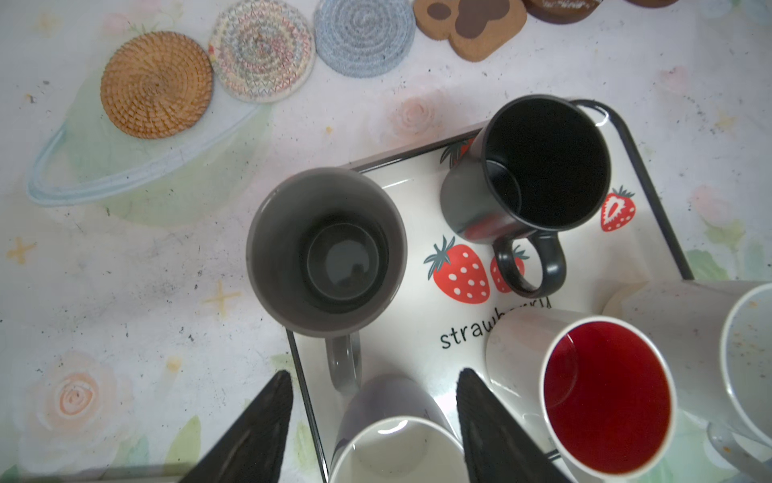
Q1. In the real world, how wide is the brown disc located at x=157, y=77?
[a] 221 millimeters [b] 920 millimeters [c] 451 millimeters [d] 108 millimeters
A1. [d]

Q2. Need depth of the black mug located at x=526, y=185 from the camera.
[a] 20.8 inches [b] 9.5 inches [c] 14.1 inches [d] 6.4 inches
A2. [b]

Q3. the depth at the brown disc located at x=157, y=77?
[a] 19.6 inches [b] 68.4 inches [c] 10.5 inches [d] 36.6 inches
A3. [c]

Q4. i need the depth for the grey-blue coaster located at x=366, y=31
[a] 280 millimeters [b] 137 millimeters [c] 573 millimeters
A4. [a]

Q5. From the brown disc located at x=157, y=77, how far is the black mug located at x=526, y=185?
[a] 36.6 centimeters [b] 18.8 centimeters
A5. [a]

